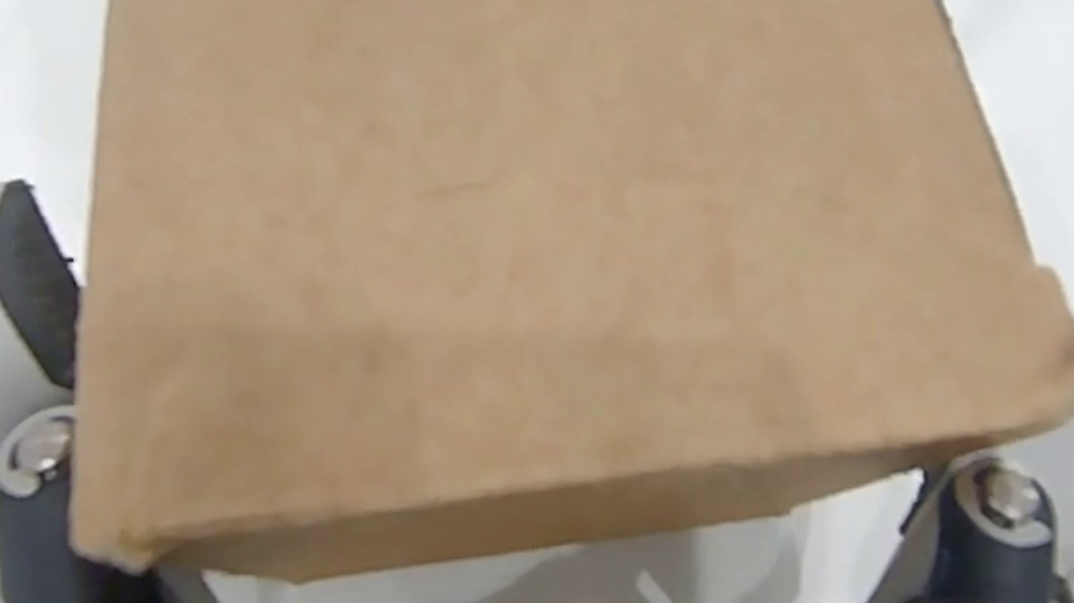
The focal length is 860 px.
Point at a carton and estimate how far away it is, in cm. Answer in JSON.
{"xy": [555, 115], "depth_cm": 7.9}
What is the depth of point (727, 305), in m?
0.072
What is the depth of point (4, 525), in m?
0.073
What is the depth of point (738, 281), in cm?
7.3
